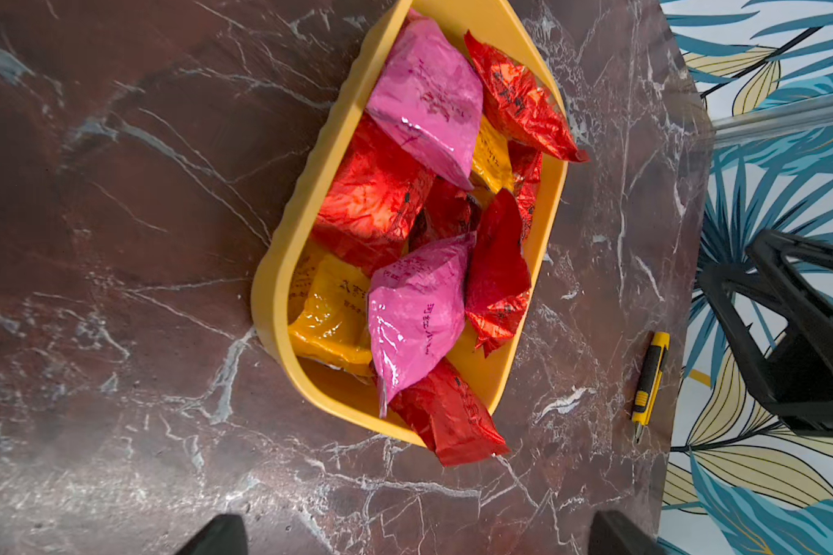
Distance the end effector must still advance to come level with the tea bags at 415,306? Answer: 103 millimeters
